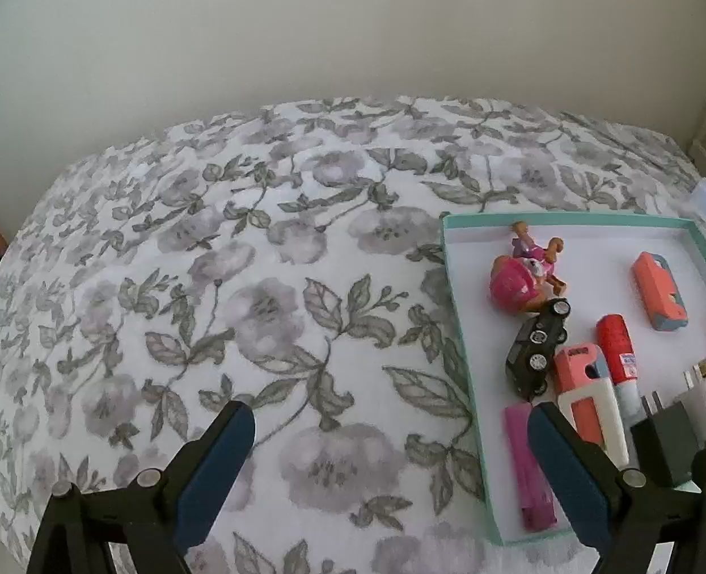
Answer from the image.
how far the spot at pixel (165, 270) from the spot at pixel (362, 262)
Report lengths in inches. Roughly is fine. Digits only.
8
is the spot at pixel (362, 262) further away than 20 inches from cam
No
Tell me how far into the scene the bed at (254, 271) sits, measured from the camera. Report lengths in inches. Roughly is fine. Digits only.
12
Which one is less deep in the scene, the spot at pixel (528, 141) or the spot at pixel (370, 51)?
spot at pixel (528, 141)
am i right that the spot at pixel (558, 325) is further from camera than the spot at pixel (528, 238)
No
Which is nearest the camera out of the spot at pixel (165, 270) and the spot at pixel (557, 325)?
spot at pixel (557, 325)
